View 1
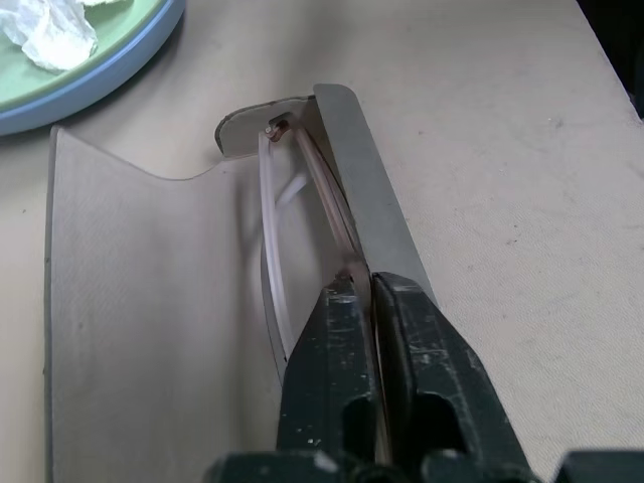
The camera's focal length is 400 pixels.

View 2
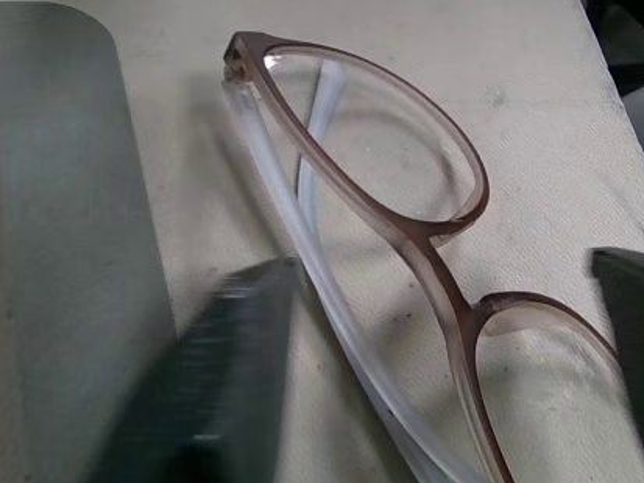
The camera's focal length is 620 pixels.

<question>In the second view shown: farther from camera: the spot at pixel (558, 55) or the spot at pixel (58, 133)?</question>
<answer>The spot at pixel (558, 55).</answer>
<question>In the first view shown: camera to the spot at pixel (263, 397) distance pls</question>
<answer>Around 0.14 m.</answer>
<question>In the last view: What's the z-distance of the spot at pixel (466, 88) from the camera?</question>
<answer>Around 0.14 m.</answer>
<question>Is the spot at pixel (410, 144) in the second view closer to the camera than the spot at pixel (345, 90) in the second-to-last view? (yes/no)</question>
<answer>Yes.</answer>
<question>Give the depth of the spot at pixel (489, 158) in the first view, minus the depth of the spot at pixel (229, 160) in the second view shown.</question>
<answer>0.02 m.</answer>
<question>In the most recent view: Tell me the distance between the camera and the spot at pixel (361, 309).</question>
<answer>Around 0.12 m.</answer>
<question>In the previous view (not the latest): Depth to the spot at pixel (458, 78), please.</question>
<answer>Around 0.17 m.</answer>
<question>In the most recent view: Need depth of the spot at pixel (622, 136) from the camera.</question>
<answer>Around 0.14 m.</answer>
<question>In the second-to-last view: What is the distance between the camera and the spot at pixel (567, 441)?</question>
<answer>Around 0.12 m.</answer>
